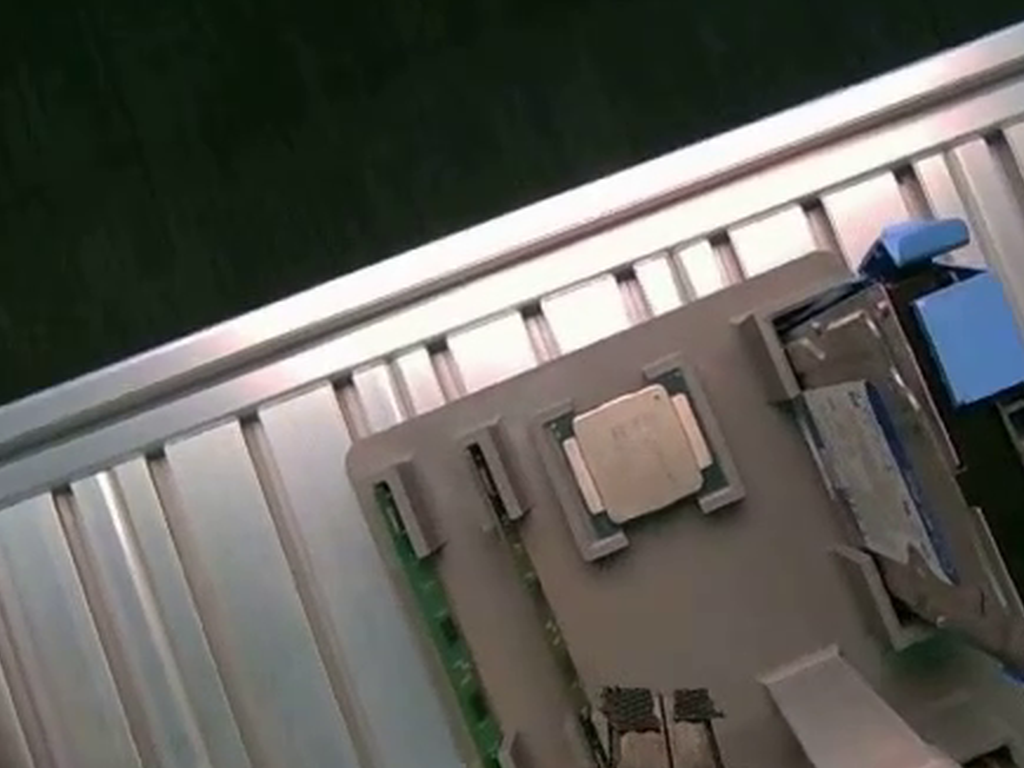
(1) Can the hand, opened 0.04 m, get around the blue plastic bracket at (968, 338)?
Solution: Yes.
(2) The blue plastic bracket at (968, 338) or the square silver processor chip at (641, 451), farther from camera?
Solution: The square silver processor chip.
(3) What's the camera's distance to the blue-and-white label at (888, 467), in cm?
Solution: Roughly 25.9 cm.
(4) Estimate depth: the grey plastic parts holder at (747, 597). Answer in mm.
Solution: Roughly 351 mm.
